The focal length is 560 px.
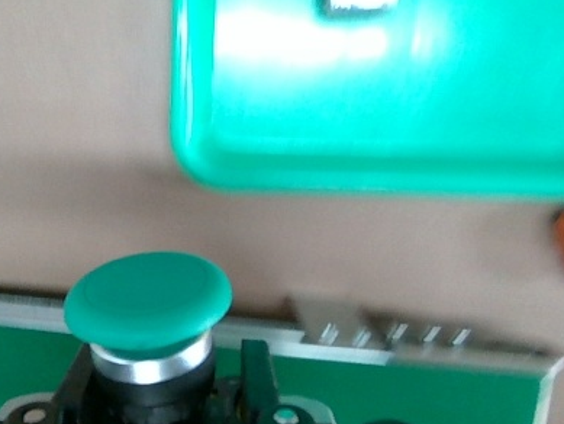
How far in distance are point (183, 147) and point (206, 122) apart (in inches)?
0.90

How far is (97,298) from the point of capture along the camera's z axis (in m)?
0.14

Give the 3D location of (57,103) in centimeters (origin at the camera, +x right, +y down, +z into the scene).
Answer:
(-12.1, -5.8, 28.8)

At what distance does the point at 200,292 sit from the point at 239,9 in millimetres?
194

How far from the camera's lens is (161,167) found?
0.30m

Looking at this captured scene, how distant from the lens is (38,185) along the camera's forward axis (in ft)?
0.97

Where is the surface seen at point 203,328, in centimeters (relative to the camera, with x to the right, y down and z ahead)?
(-1.8, 2.7, 13.2)

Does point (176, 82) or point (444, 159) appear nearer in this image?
point (176, 82)

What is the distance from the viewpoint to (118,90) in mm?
290

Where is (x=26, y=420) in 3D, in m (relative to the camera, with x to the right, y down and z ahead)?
(-0.053, 0.043, 0.114)

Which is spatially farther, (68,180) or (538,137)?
(538,137)

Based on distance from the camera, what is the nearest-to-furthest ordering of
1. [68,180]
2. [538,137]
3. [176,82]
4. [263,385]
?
[263,385]
[176,82]
[68,180]
[538,137]

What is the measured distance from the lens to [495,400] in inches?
10.52

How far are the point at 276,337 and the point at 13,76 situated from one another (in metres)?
0.19

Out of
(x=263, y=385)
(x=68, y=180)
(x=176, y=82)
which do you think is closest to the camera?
(x=263, y=385)

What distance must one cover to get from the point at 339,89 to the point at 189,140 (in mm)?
86

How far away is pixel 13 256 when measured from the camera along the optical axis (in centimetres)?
30.1

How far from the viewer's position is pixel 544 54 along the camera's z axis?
1.016 feet

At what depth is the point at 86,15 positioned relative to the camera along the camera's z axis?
28.1 cm

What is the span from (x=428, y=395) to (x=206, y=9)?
0.21 m

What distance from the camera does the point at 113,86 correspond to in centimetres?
28.9

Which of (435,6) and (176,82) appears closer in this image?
(176,82)

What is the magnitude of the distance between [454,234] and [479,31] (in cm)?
11.0
